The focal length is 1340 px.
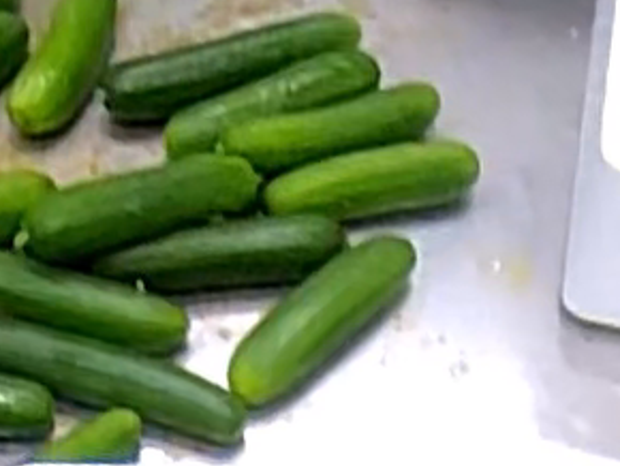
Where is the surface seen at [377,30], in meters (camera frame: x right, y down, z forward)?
(0.040, -0.122, 0.819)

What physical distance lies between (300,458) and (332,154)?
0.17 metres

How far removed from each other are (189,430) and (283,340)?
0.06m

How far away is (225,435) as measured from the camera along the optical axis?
0.61 metres

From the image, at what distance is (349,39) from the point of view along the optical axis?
0.78m

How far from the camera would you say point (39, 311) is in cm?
64.8

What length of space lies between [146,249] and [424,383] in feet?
0.50

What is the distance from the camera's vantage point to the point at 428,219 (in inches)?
28.61

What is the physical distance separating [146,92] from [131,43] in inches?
2.99

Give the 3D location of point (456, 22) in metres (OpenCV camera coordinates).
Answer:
(0.088, -0.127, 0.823)

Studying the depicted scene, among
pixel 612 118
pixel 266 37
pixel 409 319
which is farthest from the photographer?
pixel 266 37

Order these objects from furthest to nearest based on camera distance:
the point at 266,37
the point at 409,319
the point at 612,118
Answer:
the point at 266,37, the point at 409,319, the point at 612,118

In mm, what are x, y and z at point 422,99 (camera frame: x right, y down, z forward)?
(61, -73, 739)

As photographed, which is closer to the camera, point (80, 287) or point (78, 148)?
point (80, 287)

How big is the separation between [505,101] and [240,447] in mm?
277

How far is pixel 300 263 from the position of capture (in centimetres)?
66.5

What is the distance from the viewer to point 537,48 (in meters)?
0.81

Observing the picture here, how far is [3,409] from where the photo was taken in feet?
2.02

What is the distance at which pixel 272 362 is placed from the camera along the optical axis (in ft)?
2.08

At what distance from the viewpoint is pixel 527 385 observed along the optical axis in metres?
0.66

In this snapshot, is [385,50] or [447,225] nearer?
[447,225]

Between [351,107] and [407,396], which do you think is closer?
[407,396]

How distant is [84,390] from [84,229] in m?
0.08
